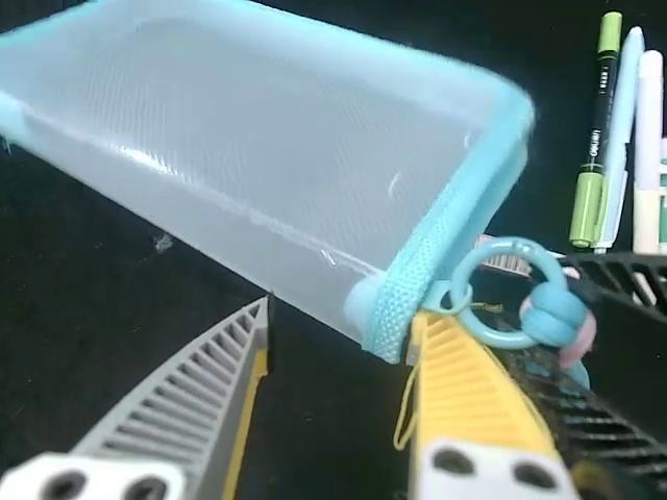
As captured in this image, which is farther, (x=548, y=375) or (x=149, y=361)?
(x=149, y=361)

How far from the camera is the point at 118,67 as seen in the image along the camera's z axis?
0.261 m

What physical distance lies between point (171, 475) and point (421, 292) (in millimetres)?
80

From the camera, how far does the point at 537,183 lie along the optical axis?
0.894ft

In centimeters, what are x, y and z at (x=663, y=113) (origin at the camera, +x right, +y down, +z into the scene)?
(20.1, -7.7, 27.8)

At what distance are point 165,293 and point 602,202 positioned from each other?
0.808ft

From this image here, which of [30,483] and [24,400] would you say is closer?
[30,483]

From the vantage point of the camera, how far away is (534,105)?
0.922ft

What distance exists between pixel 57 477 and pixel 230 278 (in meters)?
0.192

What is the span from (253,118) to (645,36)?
0.248 metres

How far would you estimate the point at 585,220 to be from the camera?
266 millimetres

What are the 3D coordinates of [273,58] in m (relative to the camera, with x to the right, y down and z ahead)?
(-0.027, -0.102, 0.261)

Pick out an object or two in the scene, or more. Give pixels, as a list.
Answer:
- ring [500,286]

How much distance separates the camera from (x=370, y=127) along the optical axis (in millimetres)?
227

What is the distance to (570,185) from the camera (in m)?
0.273

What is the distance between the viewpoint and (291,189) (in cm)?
20.4

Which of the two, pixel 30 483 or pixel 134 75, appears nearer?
pixel 30 483

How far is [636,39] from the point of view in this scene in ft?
0.930
